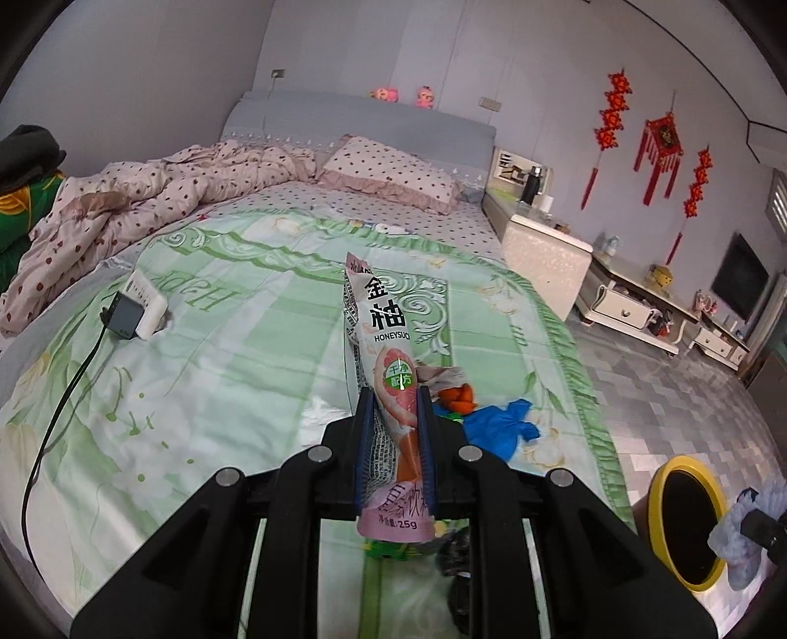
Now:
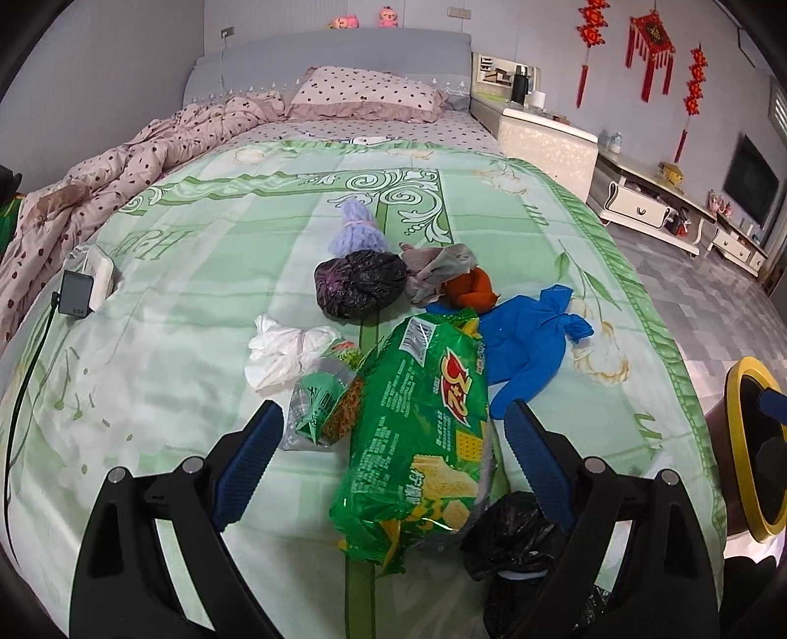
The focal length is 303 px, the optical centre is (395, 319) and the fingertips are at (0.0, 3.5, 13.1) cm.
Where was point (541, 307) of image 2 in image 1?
[506, 416]
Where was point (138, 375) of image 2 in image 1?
[197, 413]
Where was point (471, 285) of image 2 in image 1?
[459, 396]
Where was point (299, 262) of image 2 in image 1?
[335, 351]
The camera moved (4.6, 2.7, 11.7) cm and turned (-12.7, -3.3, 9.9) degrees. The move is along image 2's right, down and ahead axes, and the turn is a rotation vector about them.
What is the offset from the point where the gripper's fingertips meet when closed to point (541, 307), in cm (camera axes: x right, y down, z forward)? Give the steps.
Match in image 1: (506, 416)
Lens distortion: too large to triangulate
Depth by eye ≈ 24.5 cm
Right of the camera ≈ 12.9 cm
Down from the camera ≈ -1.0 cm
From the fingertips = (right, down, depth) - fingertips = (12.9, -1.0, 24.5) - (0.0, 3.5, 13.1) = (12.9, -4.5, 11.4) cm
Between the fingers? no
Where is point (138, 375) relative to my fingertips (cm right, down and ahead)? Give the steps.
Match in image 1: (197, 413)
Lens distortion: too large to triangulate
Depth by eye ≈ 20.7 cm
Right of the camera ≈ -24.4 cm
Down from the camera ≈ 5.4 cm
From the fingertips = (right, down, depth) - fingertips = (-24.4, 5.4, 20.7) - (0.0, 3.5, 13.1) = (-24.4, 1.9, 7.6) cm
Between the fingers? no
